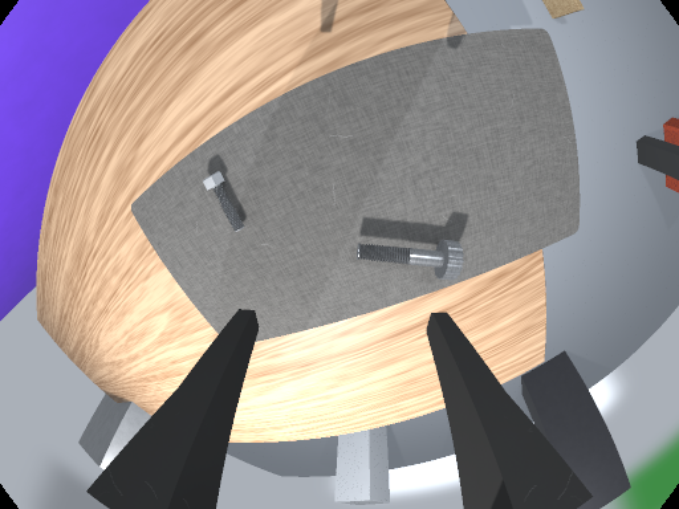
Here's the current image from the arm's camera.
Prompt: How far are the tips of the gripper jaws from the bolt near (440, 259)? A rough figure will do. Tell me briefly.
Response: The bolt near (440, 259) sits 151 mm from the gripper's fingertips.

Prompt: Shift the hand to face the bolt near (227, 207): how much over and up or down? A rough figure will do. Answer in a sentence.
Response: In the wrist camera view, aligning the jaws with the bolt near (227, 207) takes a move of 109 mm to the left and 10 mm up.

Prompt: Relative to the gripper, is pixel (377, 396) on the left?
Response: no

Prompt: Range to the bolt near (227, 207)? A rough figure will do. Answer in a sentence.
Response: From the viewpoint of this photo, the bolt near (227, 207) is 222 mm away.

